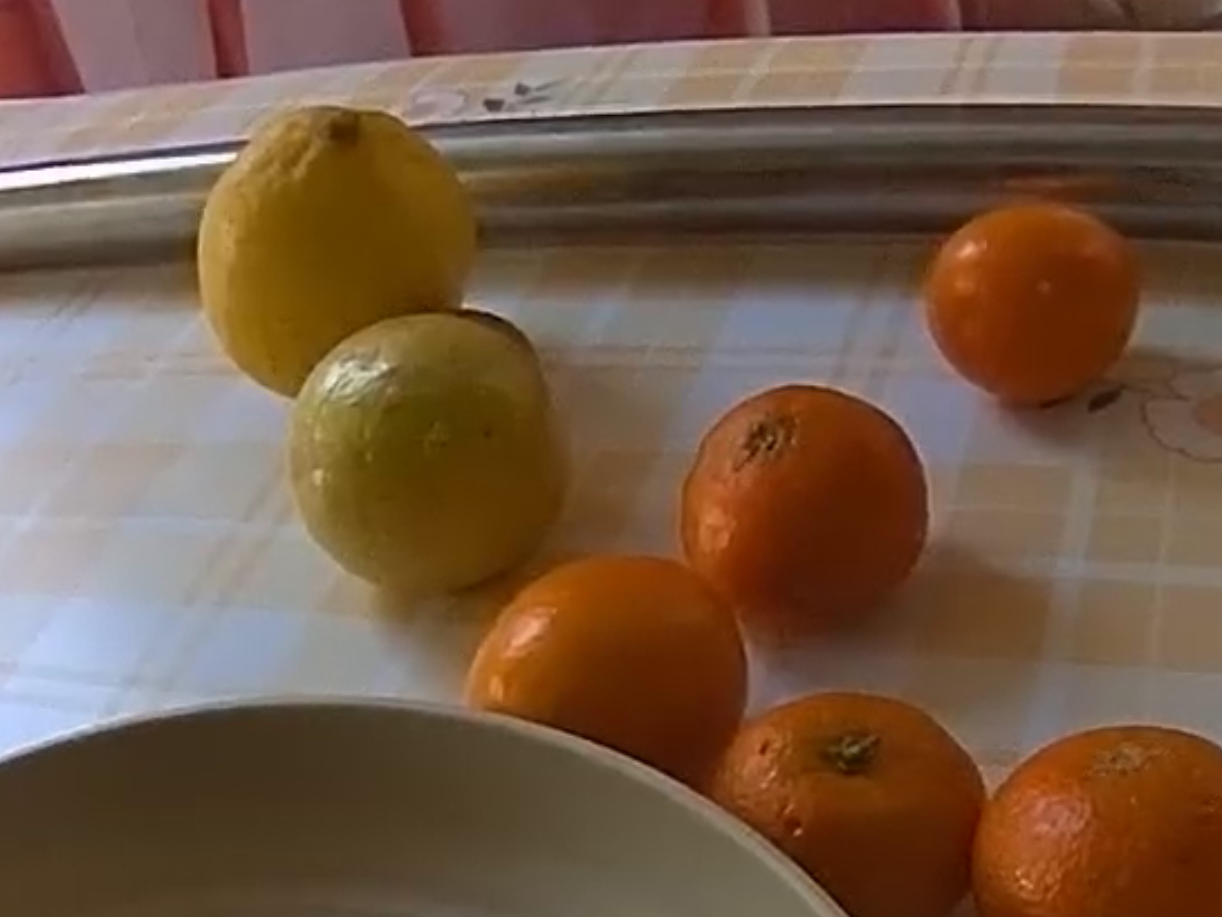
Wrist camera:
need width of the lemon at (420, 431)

roughly 4.5 centimeters

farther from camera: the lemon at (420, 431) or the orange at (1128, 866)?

the lemon

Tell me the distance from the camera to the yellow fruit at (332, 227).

roughly 30.5 centimeters

